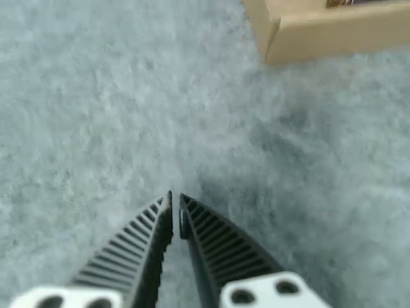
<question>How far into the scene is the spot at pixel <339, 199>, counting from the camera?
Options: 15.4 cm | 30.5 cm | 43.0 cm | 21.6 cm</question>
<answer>15.4 cm</answer>
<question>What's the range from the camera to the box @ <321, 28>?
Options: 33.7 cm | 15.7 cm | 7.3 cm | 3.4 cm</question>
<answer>15.7 cm</answer>
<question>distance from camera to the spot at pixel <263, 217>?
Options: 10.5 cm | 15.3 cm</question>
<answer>15.3 cm</answer>
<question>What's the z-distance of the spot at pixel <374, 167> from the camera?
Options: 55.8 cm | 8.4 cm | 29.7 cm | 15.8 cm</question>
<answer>15.8 cm</answer>
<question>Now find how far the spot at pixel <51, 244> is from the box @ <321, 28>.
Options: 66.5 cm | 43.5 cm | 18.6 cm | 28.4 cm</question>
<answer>18.6 cm</answer>
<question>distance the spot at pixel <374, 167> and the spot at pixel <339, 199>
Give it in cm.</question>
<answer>2.7 cm</answer>
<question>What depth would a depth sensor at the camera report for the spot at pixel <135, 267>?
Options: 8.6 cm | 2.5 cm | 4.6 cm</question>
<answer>8.6 cm</answer>
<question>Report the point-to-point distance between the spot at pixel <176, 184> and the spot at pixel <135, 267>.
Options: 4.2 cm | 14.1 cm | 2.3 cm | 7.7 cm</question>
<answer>7.7 cm</answer>
